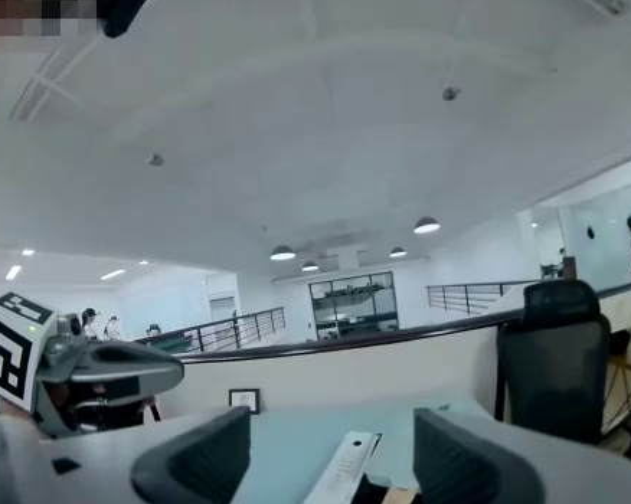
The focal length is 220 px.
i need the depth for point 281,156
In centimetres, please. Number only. 346.9
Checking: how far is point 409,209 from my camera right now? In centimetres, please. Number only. 554.8
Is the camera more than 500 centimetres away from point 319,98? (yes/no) No
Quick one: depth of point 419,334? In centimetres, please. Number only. 77.0
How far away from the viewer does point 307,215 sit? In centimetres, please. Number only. 547.5
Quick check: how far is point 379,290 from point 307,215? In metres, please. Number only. 3.522
